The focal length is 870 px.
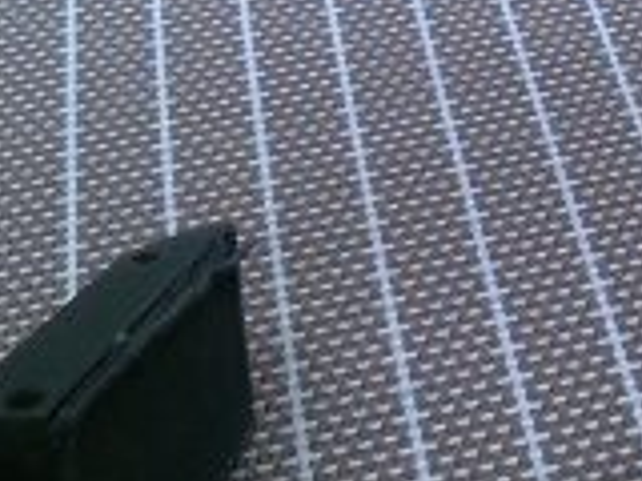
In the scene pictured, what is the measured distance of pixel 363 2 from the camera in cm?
13.4

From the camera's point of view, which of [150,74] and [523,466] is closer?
[523,466]

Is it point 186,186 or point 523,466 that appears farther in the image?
point 186,186

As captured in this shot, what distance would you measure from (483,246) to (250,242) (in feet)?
0.10

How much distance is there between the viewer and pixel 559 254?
108 millimetres

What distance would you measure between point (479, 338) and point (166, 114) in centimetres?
5.6

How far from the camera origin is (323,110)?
0.13 m

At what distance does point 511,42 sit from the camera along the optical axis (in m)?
0.12

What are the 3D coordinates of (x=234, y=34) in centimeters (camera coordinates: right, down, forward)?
(-1.2, -3.1, 13.5)

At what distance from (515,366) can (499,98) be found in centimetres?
4.0

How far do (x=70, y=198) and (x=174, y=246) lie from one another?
1.63 inches

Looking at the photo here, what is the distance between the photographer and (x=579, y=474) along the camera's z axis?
0.313ft

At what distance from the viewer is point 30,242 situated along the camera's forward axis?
124mm

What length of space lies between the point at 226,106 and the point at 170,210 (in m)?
0.02

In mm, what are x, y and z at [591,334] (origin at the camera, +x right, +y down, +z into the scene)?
(33, 12, 102)

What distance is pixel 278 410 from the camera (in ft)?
0.35

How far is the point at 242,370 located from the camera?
3.66 inches

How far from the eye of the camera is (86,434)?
0.218 feet

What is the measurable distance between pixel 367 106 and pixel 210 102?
22 mm

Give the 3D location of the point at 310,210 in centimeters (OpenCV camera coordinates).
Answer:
(-0.1, -0.4, 11.8)
